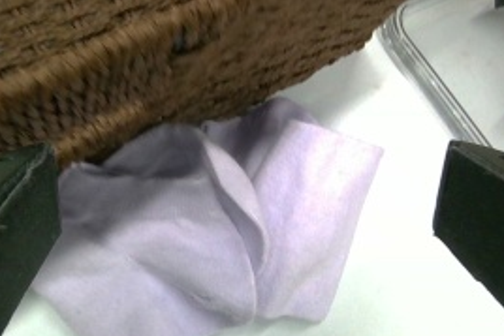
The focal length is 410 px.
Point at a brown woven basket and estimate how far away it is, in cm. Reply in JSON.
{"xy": [19, 25], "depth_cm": 20.7}
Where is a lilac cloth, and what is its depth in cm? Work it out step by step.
Position in the image: (211, 218)
Endpoints: (185, 126), (232, 325)
Size in pixels = √((232 − 185)² + (325 − 126)²) = 204 px
Physical size ≈ 8.7 cm
Distance from the camera = focal length × physical size ÷ size in pixels = 410 × 8.7 ÷ 204 = 17.5 cm
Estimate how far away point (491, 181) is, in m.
0.075
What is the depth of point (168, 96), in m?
0.141
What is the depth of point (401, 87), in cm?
24.0
